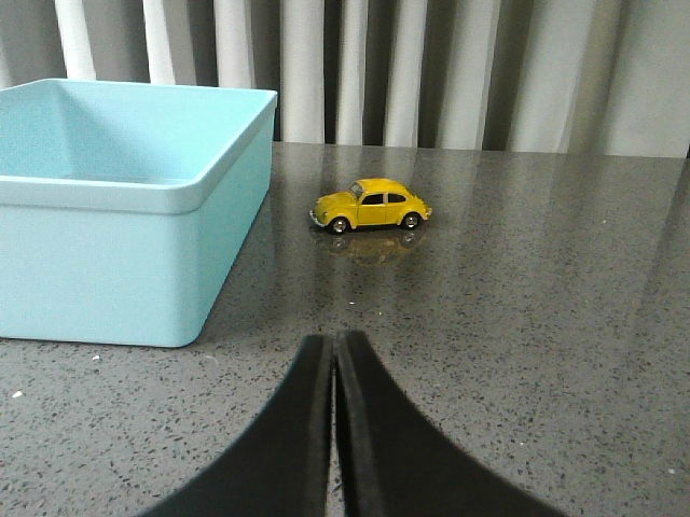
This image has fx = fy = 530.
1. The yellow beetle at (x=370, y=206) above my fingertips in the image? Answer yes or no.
Yes.
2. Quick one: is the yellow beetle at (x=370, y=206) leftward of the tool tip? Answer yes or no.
No.
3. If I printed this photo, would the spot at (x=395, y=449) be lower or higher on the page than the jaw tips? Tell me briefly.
In the photo, the spot at (x=395, y=449) appears lower than the jaw tips.
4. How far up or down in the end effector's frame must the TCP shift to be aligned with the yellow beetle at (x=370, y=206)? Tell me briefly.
Shift 6.7 centimeters down.
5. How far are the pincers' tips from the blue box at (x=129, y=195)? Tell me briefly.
Looks like 18.7 centimeters.
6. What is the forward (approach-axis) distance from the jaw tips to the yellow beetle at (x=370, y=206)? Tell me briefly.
About 35.0 centimeters.
